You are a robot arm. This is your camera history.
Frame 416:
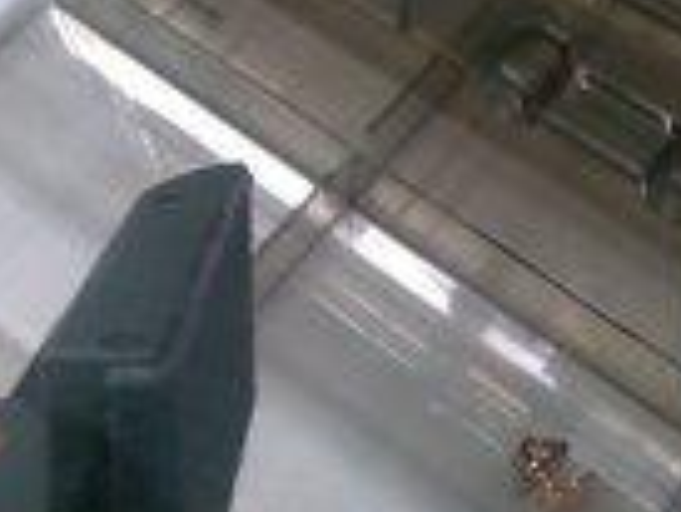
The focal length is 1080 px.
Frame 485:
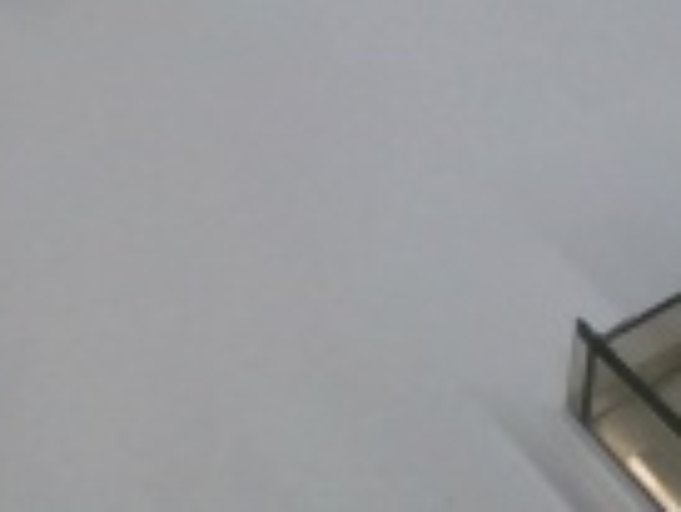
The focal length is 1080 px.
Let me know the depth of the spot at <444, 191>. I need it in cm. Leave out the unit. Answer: 29.5
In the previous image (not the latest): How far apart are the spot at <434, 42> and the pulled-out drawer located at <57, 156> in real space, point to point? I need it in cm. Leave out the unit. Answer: 7.4
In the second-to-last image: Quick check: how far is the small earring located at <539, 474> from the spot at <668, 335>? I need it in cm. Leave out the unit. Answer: 3.3
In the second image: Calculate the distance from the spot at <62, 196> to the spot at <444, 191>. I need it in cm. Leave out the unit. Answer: 10.5
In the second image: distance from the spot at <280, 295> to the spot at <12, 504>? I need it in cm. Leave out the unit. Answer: 7.9
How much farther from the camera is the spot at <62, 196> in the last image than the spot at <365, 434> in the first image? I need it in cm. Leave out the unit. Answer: 12.7
